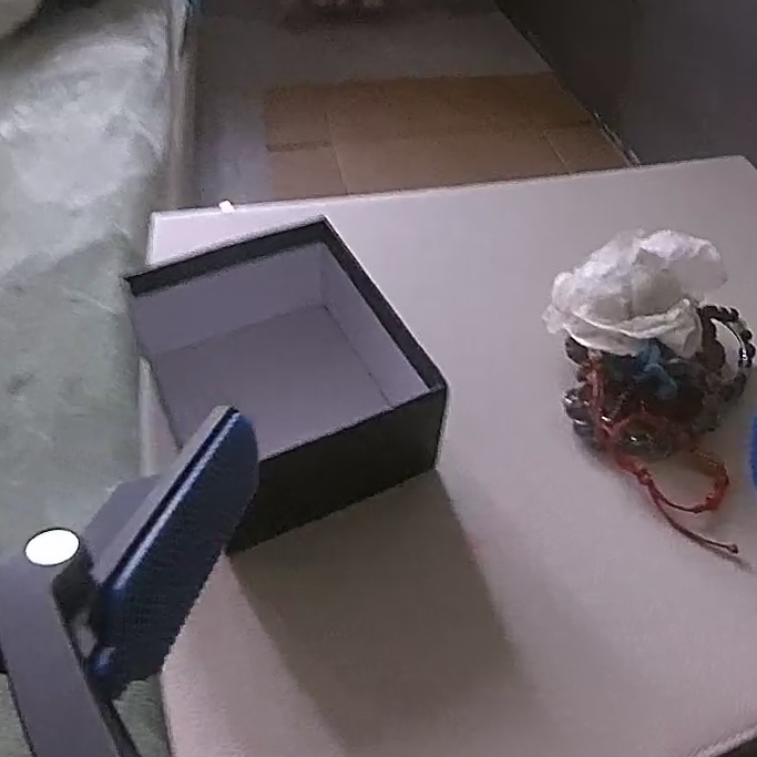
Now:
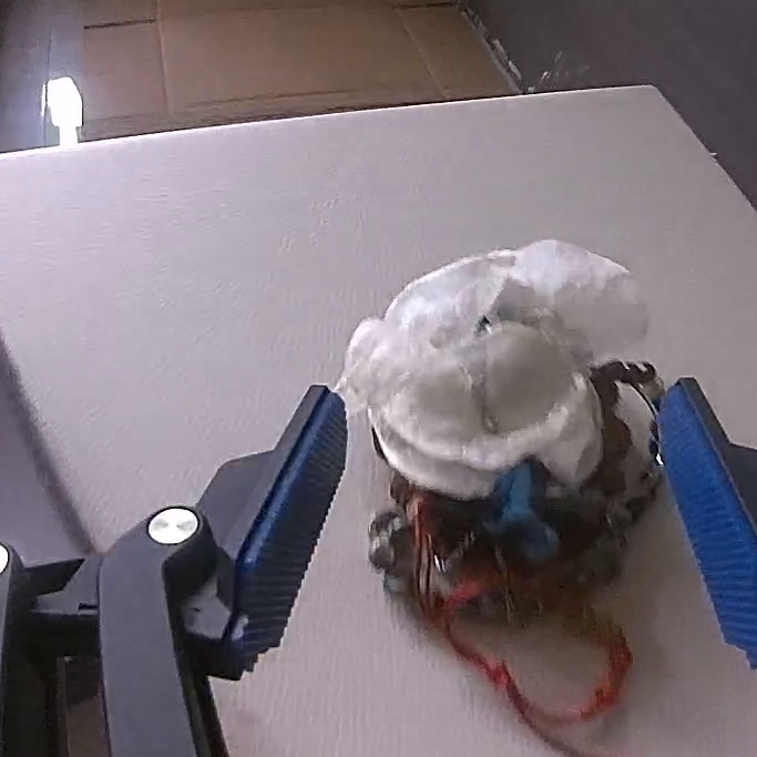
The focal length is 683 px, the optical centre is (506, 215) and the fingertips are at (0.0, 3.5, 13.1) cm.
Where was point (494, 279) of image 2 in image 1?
[634, 247]
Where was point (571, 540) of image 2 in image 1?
[685, 392]
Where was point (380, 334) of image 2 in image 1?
[571, 277]
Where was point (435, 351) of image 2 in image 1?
[602, 282]
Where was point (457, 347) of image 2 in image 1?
[614, 279]
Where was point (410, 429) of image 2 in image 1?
[589, 318]
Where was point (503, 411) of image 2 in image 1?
[641, 312]
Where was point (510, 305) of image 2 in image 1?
[643, 259]
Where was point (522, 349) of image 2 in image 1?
[652, 281]
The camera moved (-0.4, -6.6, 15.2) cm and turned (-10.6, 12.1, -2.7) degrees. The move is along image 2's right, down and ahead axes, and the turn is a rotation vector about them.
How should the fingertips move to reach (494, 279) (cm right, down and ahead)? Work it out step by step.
Same point in image 1: (634, 247)
Lens distortion: small
Corrected for the turn = (634, 247) rotated by (10.6, -12.1, 2.7) degrees = (490, 123)
Shift in y = 123 - 279 = -156 px
Pixels from centre = 123 - 215 = -92 px
Depth = (focal length * move down - pixels from centre * move ahead) / shift = (683 * (-6.6) - (-92) * 15.2) / (-156) = (-4507.8 - (-1398.4)) / (-156) = -3109.4 / (-156) = 19.9 cm
Right of the camera = (x - centre x) * depth / focal length = (494 - 506) * 19.9 / 683 = -0.3 cm
Down from the camera = (y - centre y) * depth / focal length = (279 - 215) * 19.9 / 683 = 1.9 cm
From the fingertips = (right, down, depth) - fingertips = (-0.3, 1.9, 19.9) - (0.0, 3.5, 13.1) = (-0.3, -1.6, 6.8) cm
Between the fingers? no
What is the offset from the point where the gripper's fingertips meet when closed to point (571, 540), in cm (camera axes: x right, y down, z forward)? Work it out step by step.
Same point in image 1: (685, 392)
Lens distortion: large, but it mostly cancels out here
Corrected for the turn = (685, 392) rotated by (10.6, -12.1, 2.7) degrees = (528, 263)
Shift in y = 263 - 540 = -277 px
Pixels from centre = 263 - 215 = 48 px
Depth = (focal length * move down - pixels from centre * move ahead) / shift = (683 * (-6.6) - 48 * 15.2) / (-277) = (-4507.8 - 729.6) / (-277) = -5237.4 / (-277) = 18.9 cm
Right of the camera ≈ 2.0 cm
Down from the camera ≈ 9.8 cm
From the fingertips = (right, down, depth) - fingertips = (2.0, 9.8, 18.9) - (0.0, 3.5, 13.1) = (2.0, 6.3, 5.8) cm
Between the fingers? no
